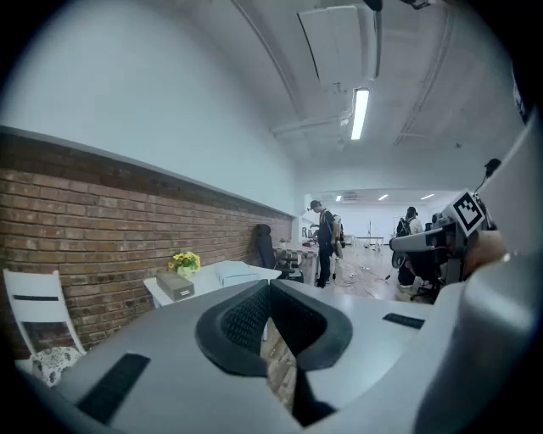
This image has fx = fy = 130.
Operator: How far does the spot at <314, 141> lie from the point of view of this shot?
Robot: 2.68 m or so.
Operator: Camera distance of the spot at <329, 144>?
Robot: It's about 2.73 m away.
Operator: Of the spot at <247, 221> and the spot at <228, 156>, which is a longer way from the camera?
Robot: The spot at <247, 221> lies farther out.
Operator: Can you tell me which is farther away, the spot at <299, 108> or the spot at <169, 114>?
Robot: Probably the spot at <299, 108>.
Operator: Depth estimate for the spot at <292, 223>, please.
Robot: 3.43 m, roughly.
